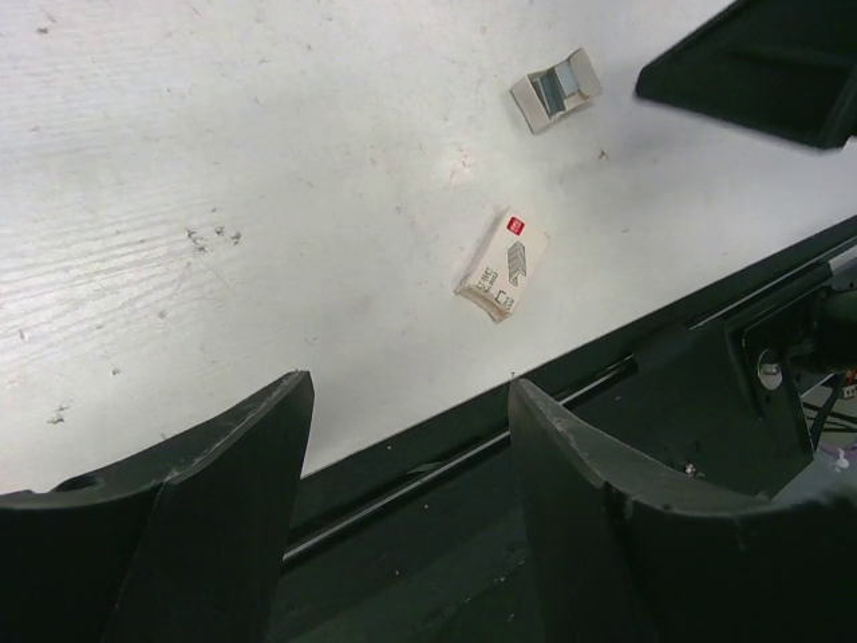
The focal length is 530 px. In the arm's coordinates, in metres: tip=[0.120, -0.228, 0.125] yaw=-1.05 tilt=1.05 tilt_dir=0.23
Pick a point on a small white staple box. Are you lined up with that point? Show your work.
Small white staple box: pixel (506, 257)
Where the gripper would land if it went straight down: (312, 383)
Error right in the picture ~ 0.096 m
Error up in the picture ~ 0.066 m
Picture right, in the arm's axes = (cos(yaw), sin(yaw)) = (cos(-1.05), sin(-1.05)) = (0.498, -0.867)
Picture up, in the arm's axes = (-sin(yaw), cos(yaw)) = (0.867, 0.498)
Move = error right * picture right + error up * picture up = 0.096 * (0.498, -0.867) + 0.066 * (0.867, 0.498) = (0.105, -0.050) m
New position = tip + move = (0.120, -0.228) + (0.105, -0.050) = (0.225, -0.278) m
Distance to move = sqrt(0.105**2 + (-0.050)**2) = 0.116 m
Lined up (within 0.02 m)? 0.116 >= 0.02, so no
